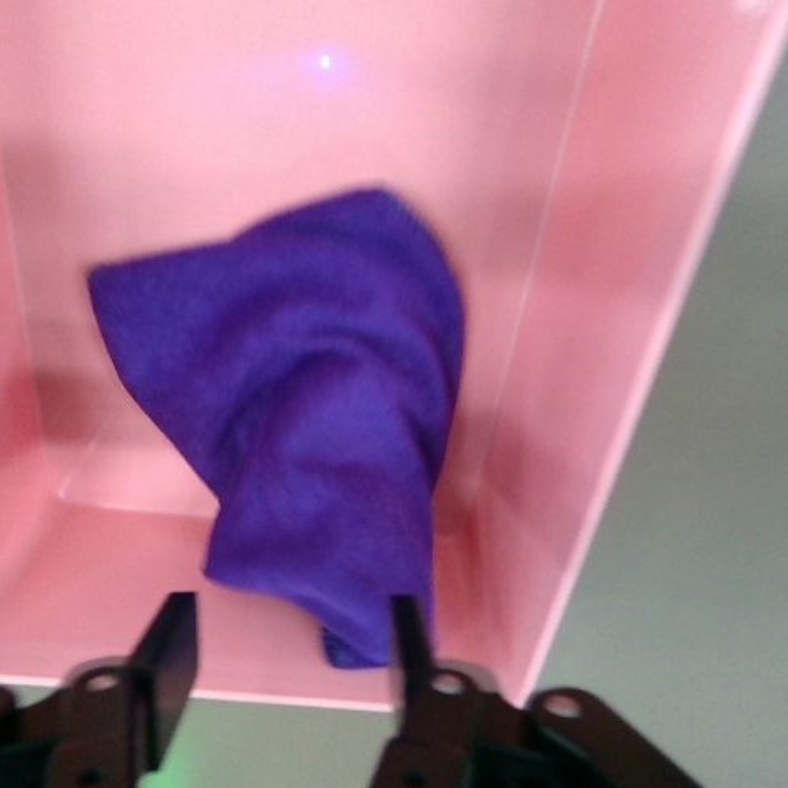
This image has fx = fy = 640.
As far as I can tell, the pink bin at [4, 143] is 246 mm from the camera.
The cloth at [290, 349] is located 131 mm from the end effector's fingertips.
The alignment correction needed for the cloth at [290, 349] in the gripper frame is 9 mm to the left and 67 mm up.
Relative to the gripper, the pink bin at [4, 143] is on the left.
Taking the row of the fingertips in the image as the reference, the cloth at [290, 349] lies above it.
